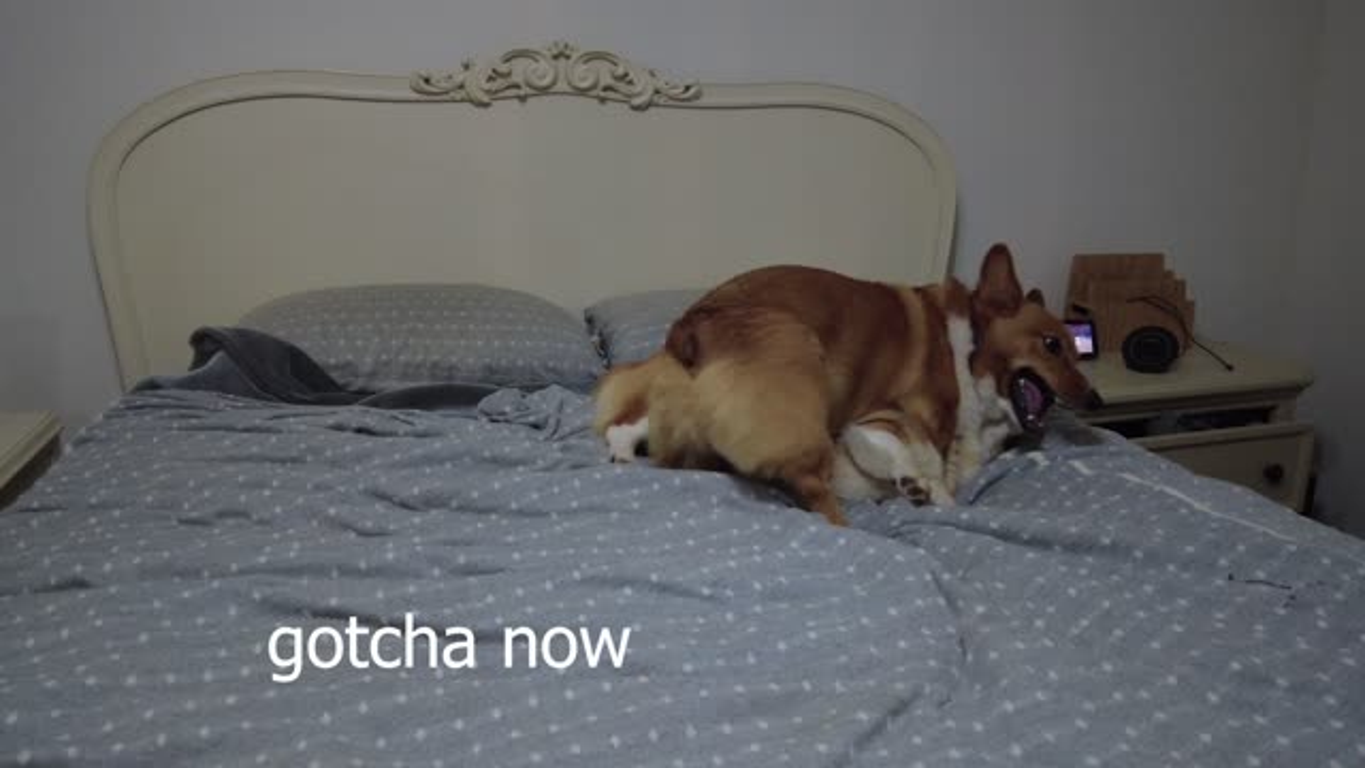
Looking at the corgi dog and the gray pillow near (x=434, y=336), the one that is larger in reality is the corgi dog.
Of the nightstand near (x=1214, y=417) and the gray pillow near (x=434, y=336), the one with the larger depth is the nightstand.
The distance from the gray pillow near (x=434, y=336) to the corgi dog near (x=845, y=382) is 0.69 m.
